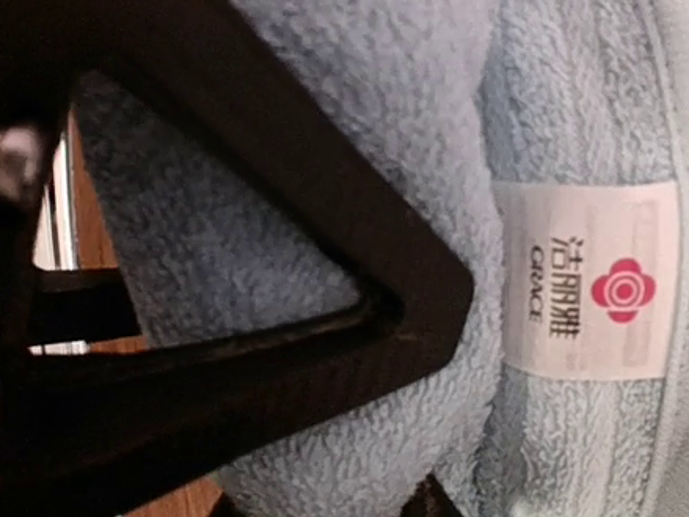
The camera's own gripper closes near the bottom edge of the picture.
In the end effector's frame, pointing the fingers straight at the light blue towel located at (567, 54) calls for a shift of 0.034 m to the right and 0.079 m up.
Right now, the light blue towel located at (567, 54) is 0.087 m from the gripper tips.
